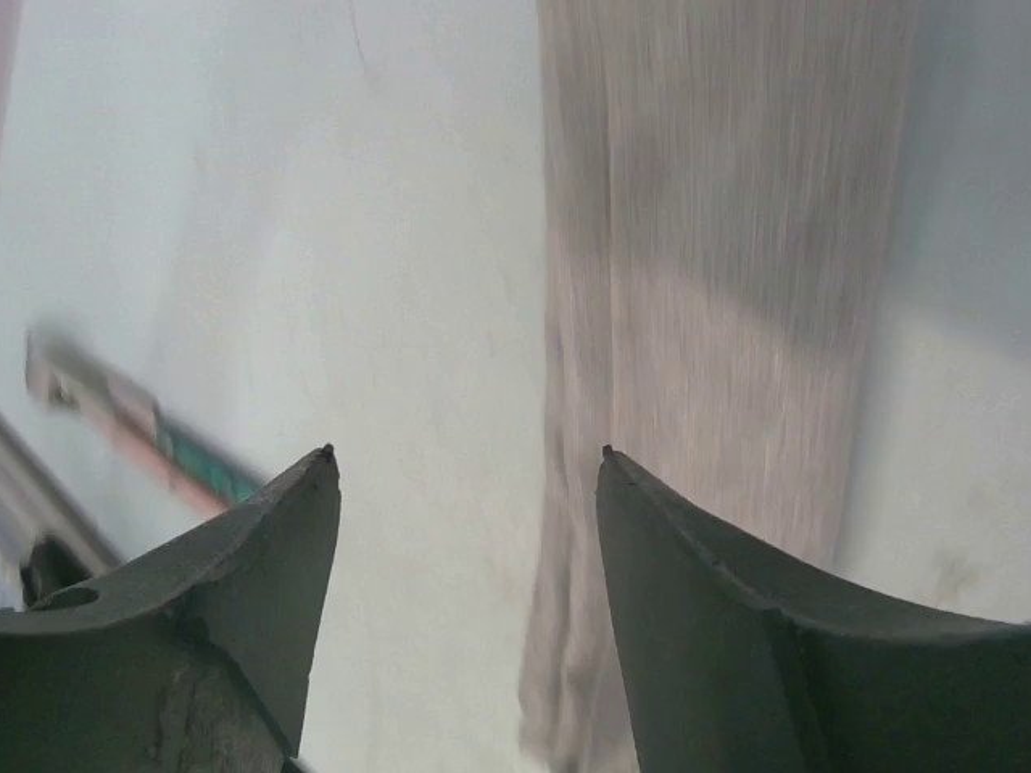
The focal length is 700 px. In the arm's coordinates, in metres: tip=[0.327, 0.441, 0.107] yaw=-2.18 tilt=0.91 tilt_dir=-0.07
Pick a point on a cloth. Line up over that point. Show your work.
Cloth: pixel (725, 100)
Spot straight below the gripper: (624, 403)
Error right in the picture ~ 0.027 m
Error up in the picture ~ 0.091 m
Picture right, in the arm's axes = (cos(yaw), sin(yaw)) = (cos(-2.18), sin(-2.18)) = (-0.572, -0.820)
Picture up, in the arm's axes = (-sin(yaw), cos(yaw)) = (0.820, -0.572)
Move = error right * picture right + error up * picture up = 0.027 * (-0.572, -0.820) + 0.091 * (0.820, -0.572) = (0.059, -0.074) m
New position = tip + move = (0.327, 0.441) + (0.059, -0.074) = (0.386, 0.367) m
Length of the move = sqrt(0.059**2 + (-0.074)**2) = 0.095 m
Lined up before moving (within 0.02 m)? 0.095 >= 0.02, so no
